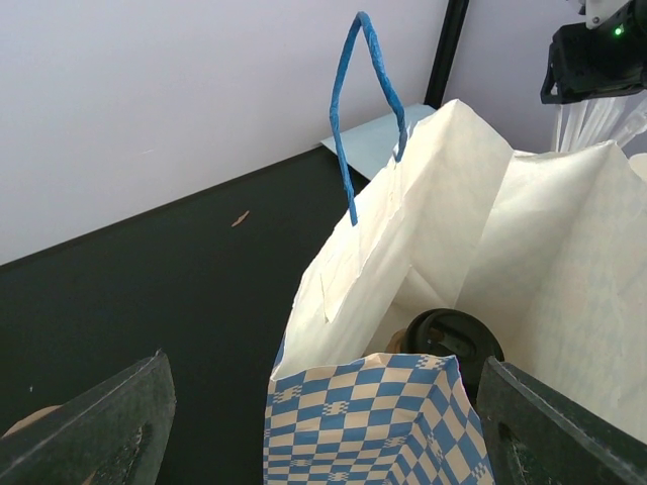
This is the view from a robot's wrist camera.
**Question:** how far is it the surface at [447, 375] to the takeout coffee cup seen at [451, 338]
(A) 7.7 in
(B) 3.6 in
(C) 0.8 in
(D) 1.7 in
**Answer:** (A)

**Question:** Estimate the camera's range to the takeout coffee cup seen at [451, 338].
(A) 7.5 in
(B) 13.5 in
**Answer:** (B)

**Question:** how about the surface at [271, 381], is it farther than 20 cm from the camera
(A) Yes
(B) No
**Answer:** (B)

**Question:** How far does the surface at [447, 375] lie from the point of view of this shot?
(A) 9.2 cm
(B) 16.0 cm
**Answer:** (B)

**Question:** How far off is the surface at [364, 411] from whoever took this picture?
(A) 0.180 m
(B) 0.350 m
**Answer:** (A)

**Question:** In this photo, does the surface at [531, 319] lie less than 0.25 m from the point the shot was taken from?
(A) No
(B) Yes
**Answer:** (A)

